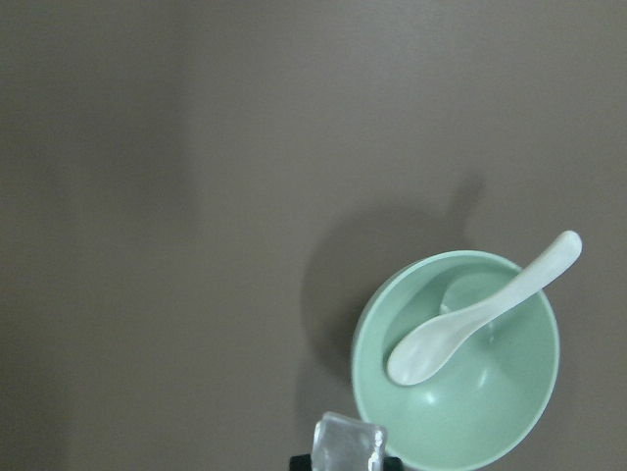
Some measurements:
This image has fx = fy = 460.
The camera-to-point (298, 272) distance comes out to 314 millimeters.
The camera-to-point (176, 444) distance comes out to 304 millimeters.
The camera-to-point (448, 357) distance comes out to 320 millimeters.
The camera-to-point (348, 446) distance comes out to 150 millimeters.
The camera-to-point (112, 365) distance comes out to 295 millimeters.
